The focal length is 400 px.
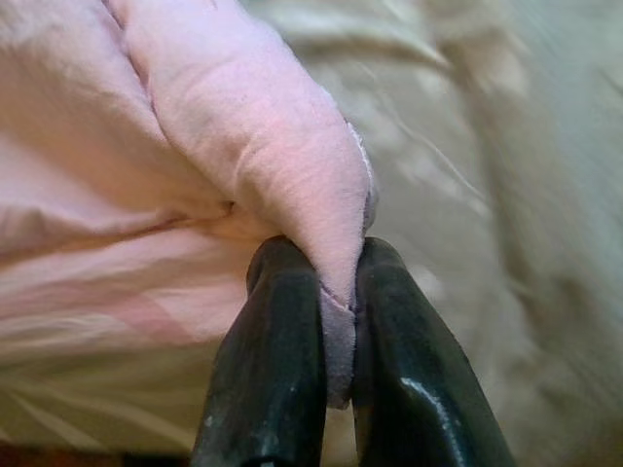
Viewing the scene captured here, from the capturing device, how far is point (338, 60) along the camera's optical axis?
25.7 centimetres

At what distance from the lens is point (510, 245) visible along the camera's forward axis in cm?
23.8

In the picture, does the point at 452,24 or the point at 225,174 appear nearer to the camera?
the point at 225,174

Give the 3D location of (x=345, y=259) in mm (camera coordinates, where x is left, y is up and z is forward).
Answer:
(-7, -6, 74)

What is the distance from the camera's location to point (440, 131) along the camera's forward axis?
25.1 centimetres

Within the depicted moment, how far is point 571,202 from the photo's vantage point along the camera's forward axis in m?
0.235

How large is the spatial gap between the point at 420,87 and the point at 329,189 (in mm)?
208

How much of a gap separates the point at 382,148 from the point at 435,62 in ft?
0.232

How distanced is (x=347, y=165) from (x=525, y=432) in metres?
0.235

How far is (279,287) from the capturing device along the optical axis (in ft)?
0.213

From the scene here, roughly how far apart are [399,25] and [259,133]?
0.223 m

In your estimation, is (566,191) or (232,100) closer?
(232,100)

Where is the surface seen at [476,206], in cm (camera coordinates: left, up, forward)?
(-10.6, 1.3, 24.3)

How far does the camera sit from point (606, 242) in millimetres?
231

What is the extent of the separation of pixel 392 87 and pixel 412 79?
0.014 m

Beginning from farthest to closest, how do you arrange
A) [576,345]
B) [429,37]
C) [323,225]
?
[429,37], [576,345], [323,225]

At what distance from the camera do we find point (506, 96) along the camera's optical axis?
248mm

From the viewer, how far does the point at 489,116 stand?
249 millimetres

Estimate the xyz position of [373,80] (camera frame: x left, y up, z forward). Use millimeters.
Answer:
(-43, 98, 256)

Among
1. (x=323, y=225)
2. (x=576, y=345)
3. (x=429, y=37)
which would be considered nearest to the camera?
(x=323, y=225)

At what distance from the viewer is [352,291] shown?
0.237 ft

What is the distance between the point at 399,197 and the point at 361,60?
3.79 inches

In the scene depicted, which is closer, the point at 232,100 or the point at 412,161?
the point at 232,100
